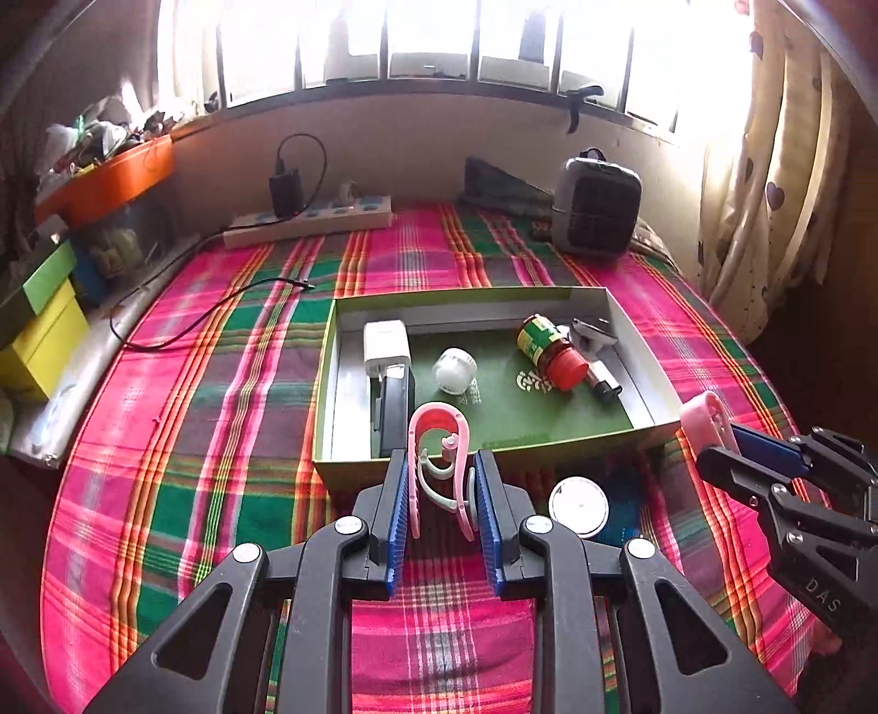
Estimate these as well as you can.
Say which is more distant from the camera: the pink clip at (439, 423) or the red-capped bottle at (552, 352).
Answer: the red-capped bottle
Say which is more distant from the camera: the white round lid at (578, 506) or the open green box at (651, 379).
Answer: the open green box
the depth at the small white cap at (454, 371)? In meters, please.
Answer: 0.220 meters
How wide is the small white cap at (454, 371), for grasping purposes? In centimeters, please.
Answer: 2.8 centimeters
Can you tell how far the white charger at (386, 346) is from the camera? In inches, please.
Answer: 9.4 inches
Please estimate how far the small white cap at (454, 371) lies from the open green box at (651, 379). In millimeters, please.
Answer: 156 millimeters
